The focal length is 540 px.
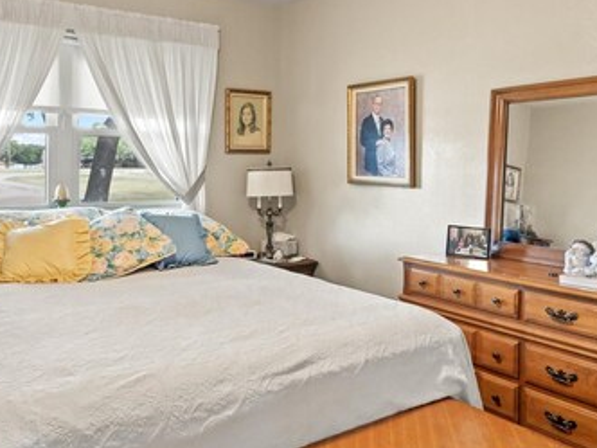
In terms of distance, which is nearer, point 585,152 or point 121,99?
point 585,152

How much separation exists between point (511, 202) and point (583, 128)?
0.49 m

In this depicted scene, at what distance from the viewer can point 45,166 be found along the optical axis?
342cm

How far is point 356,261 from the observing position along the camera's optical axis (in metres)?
3.80

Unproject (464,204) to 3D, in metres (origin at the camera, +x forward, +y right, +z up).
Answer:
(3.07, 0.92, 0.12)

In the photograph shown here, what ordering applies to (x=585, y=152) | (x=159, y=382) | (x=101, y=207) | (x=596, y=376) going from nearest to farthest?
(x=159, y=382), (x=596, y=376), (x=585, y=152), (x=101, y=207)

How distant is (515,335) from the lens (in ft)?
7.96

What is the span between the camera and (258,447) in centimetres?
161

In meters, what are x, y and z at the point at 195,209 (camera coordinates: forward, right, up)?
(3.92, -0.77, 0.11)

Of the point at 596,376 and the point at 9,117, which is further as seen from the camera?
the point at 9,117

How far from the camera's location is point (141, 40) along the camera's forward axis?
352cm

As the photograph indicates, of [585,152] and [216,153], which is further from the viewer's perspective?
[216,153]

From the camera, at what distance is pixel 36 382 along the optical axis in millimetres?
1441

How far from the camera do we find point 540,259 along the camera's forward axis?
2.70 metres

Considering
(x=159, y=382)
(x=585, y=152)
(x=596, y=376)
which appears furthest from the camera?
(x=585, y=152)

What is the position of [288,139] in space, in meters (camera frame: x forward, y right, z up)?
(4.30, -0.09, 0.69)

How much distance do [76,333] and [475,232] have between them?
2.00 meters

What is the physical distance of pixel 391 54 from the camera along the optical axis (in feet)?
11.2

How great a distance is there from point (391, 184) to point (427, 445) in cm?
195

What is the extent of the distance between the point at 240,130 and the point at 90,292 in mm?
2052

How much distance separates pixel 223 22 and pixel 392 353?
9.83 feet

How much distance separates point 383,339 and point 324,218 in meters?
2.14

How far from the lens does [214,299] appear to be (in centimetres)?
233
